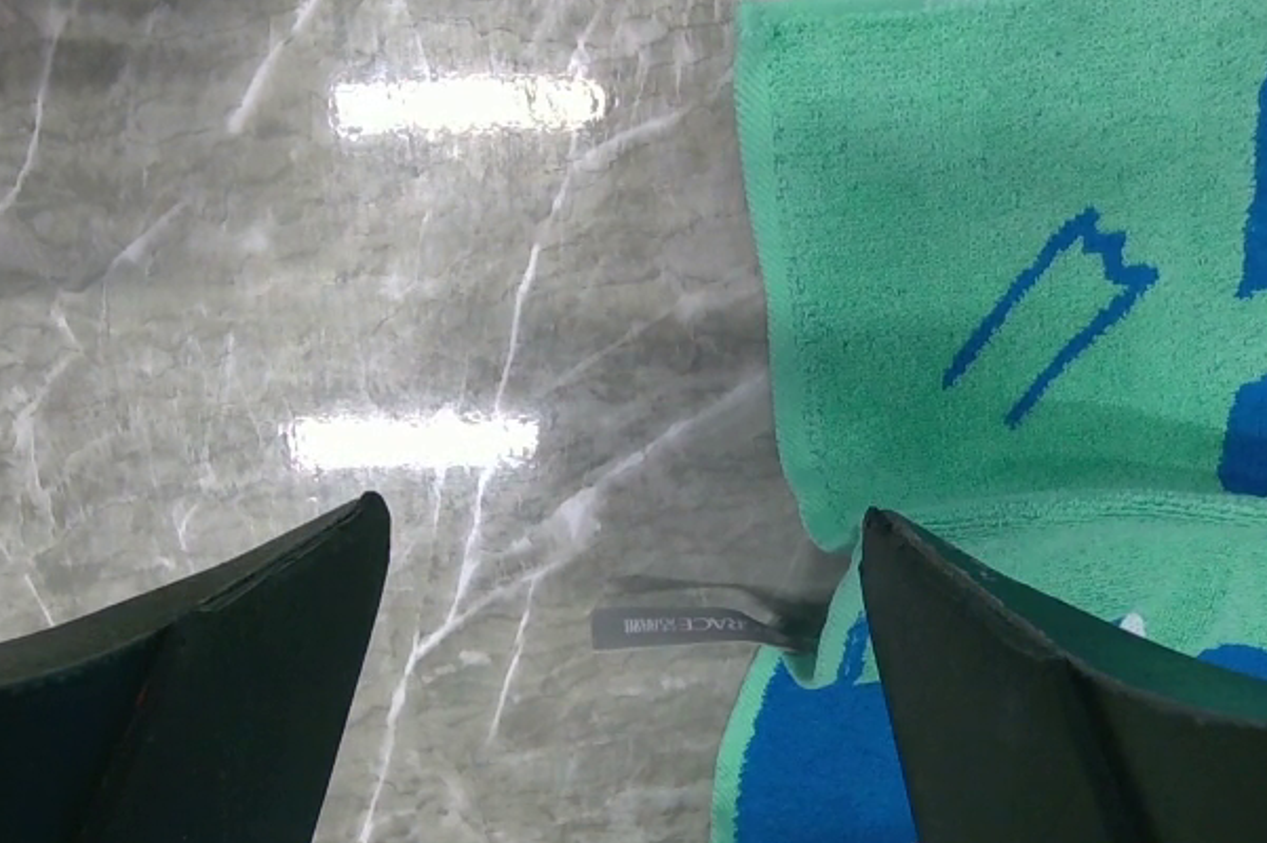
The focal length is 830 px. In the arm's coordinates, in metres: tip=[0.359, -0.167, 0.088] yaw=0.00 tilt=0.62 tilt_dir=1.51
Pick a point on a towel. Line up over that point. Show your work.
Towel: at (1040, 192)
Going straight down, the gripper lands at: (622, 416)
Offset right in the picture ≈ 0.104 m
Offset up in the picture ≈ 0.060 m
Picture right, in the arm's axes = (cos(yaw), sin(yaw)) = (cos(0.00), sin(0.00)) = (1.000, 0.000)
Picture up, in the arm's axes = (-sin(yaw), cos(yaw)) = (0.000, 1.000)
Move = offset right * picture right + offset up * picture up = 0.104 * (1.000, 0.000) + 0.060 * (0.000, 1.000) = (0.104, 0.060) m
Target = tip + move = (0.359, -0.167) + (0.104, 0.060) = (0.463, -0.107) m
Distance to move = sqrt(0.104^2 + 0.060^2) = 0.120 m
Lined up before the move (within 0.02 m)? 0.120 >= 0.02, so no
